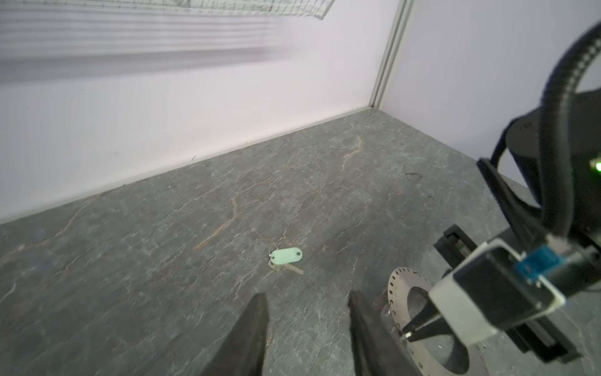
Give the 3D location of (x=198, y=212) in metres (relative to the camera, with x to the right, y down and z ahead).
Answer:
(-0.182, 0.044, 0.365)

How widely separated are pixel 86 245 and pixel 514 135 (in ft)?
1.640

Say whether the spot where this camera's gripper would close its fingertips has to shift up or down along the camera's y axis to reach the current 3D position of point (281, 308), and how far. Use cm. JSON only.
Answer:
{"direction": "down", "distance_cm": 9.9}

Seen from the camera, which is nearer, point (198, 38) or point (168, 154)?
point (198, 38)

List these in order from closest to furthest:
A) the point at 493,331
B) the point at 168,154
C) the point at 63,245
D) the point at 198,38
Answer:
the point at 493,331
the point at 63,245
the point at 198,38
the point at 168,154

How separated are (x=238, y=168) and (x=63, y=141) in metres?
0.275

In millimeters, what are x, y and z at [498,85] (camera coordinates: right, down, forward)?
(510, -246, 551)

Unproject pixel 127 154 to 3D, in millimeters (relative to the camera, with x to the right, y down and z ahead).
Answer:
(-337, -56, 404)

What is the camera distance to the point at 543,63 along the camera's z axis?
481mm

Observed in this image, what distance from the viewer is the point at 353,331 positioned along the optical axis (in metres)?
0.095

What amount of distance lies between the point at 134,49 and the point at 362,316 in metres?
0.470

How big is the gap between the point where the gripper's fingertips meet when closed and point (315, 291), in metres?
0.217

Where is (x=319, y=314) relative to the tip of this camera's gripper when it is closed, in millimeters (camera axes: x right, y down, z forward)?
(20, 105, 178)

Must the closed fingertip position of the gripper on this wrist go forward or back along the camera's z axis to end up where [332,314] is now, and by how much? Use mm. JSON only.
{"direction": "forward", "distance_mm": 180}

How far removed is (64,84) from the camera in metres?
0.312

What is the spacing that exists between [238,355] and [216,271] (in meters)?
0.265

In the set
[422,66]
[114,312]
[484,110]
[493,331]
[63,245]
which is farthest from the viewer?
[422,66]

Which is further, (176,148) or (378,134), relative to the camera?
(378,134)

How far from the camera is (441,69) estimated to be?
0.636m

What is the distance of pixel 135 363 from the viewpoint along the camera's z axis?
0.222 metres

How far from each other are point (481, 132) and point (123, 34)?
33.35 inches

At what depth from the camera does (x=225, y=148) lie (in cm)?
50.5

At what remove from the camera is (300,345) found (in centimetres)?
24.8

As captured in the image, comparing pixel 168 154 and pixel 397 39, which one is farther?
pixel 397 39

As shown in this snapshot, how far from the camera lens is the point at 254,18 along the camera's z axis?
0.423m

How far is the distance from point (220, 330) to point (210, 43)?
446mm

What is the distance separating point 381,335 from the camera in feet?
0.228
